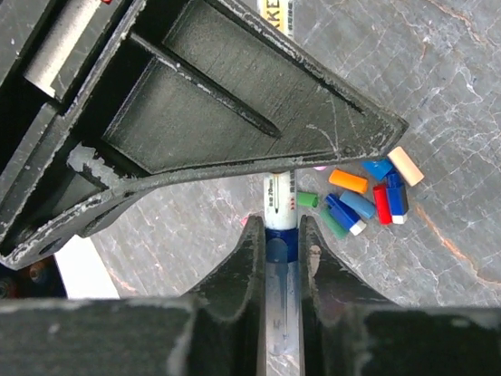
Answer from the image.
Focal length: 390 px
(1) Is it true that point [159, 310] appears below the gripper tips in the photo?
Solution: yes
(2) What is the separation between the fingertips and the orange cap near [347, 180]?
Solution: 182 mm
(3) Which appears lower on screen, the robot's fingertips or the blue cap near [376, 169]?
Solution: the robot's fingertips
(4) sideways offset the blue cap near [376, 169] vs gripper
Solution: right: 68 mm
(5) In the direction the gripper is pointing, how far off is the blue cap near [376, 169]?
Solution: 113 mm
